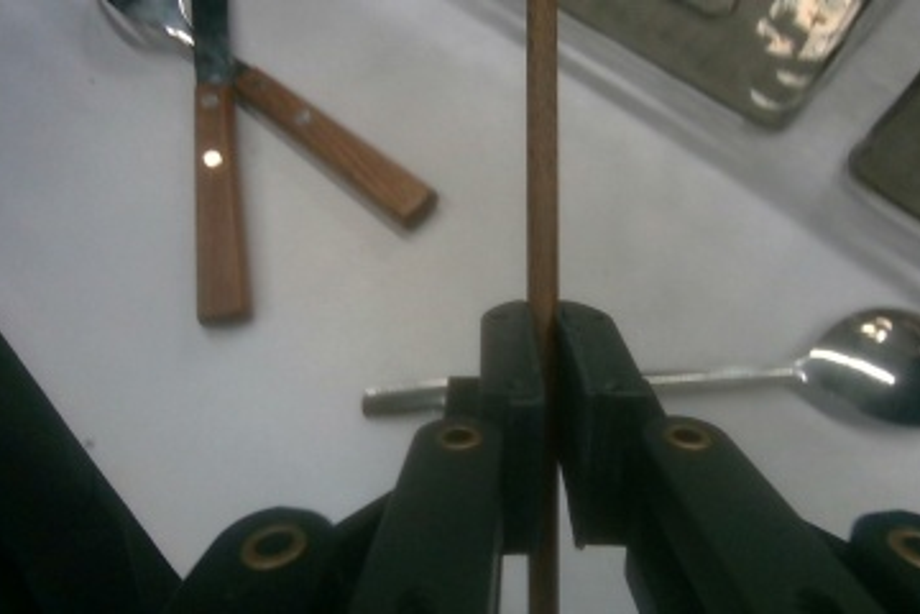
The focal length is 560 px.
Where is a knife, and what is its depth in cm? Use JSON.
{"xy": [223, 300], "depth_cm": 17.7}
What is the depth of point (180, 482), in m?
0.17
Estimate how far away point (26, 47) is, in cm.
24.0
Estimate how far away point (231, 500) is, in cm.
16.4
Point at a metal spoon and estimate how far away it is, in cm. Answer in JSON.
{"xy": [885, 367], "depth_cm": 16.7}
